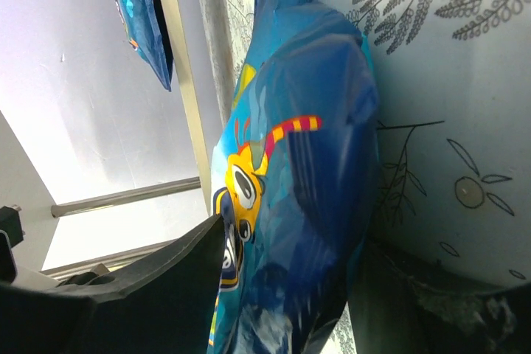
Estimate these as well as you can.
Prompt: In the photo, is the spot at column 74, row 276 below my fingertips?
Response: yes

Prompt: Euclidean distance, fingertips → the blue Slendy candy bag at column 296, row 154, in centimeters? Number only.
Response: 6.9

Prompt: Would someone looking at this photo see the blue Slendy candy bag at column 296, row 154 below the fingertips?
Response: no

